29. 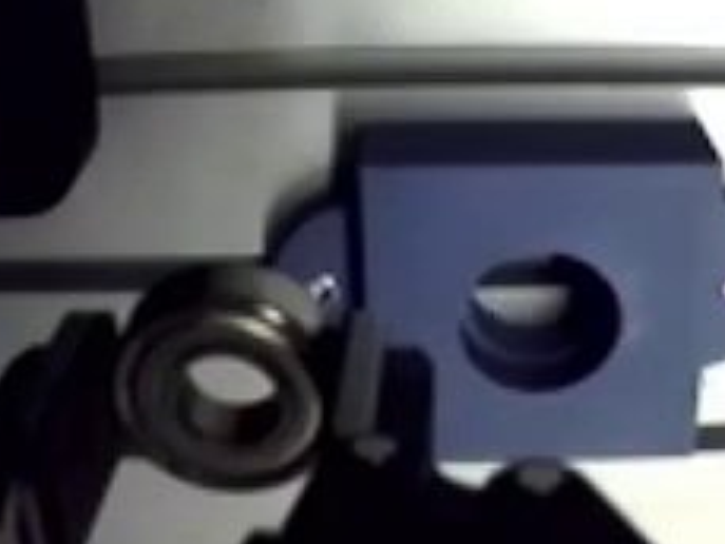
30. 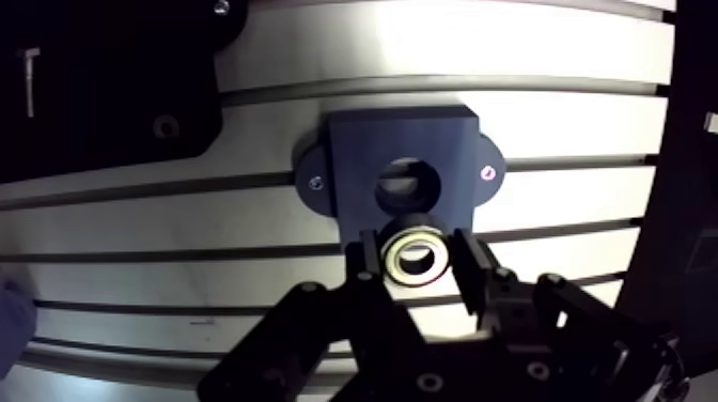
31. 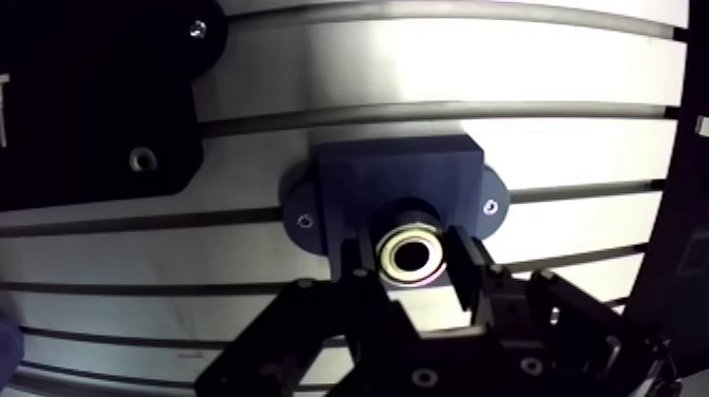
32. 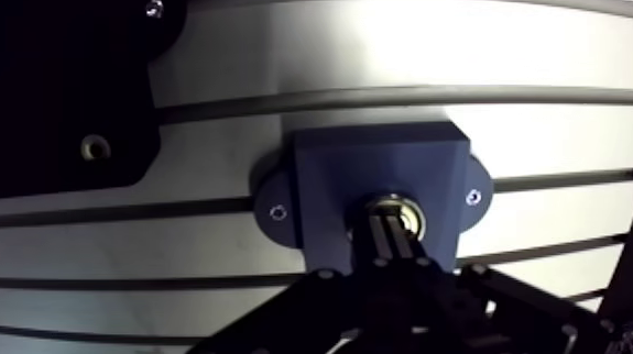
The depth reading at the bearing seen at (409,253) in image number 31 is 176mm.
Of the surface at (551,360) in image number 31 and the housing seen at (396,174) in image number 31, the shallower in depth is the surface at (551,360) in image number 31.
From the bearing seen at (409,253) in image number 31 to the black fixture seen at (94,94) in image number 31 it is 173mm.
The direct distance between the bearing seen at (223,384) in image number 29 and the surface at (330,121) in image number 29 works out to 99mm.
